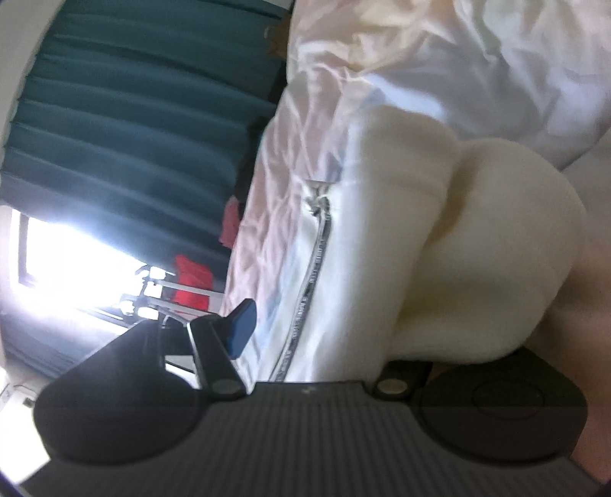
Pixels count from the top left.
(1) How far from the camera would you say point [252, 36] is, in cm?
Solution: 138.9 cm.
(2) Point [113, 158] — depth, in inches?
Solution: 55.9 in.
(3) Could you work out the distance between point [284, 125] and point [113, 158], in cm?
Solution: 153.7 cm.
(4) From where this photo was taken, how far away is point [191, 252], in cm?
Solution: 168.3 cm.
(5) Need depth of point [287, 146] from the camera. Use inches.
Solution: 18.7 in.
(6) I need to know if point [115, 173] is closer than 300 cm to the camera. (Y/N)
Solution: Y.
